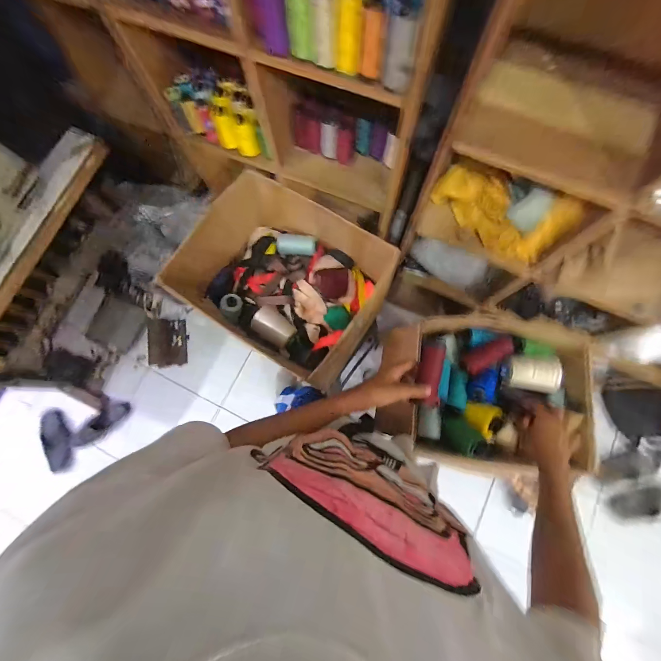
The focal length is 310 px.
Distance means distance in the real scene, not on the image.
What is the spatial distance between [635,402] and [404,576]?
1.537m

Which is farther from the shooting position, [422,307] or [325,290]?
[422,307]

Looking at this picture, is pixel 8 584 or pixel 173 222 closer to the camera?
pixel 8 584

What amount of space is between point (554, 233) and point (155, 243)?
52.26 inches

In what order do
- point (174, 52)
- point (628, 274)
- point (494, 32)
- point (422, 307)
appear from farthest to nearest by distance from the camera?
1. point (422, 307)
2. point (174, 52)
3. point (628, 274)
4. point (494, 32)

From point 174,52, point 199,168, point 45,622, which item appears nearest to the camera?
point 45,622

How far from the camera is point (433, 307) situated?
4.683 feet

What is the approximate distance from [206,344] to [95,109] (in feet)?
3.295

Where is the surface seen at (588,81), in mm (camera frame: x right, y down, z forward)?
(490, -473, 583)

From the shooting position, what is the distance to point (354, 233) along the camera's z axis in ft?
2.485

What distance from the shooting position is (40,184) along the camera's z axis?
84.6 cm

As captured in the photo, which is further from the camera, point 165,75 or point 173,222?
point 173,222

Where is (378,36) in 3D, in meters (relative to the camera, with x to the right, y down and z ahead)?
(0.077, -0.476, 0.497)

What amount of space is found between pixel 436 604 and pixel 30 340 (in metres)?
1.794

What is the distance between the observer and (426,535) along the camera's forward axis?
25.4 centimetres

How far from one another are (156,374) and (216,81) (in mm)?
1265

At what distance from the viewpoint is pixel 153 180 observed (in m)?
1.273

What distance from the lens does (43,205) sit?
34.59 inches

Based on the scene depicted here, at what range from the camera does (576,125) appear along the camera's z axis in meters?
0.599

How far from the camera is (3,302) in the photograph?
0.848 metres

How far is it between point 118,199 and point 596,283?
1638mm

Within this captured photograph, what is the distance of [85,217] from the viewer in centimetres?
132.9

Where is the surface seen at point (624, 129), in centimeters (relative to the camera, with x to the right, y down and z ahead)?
(53.1, -36.4, 55.6)
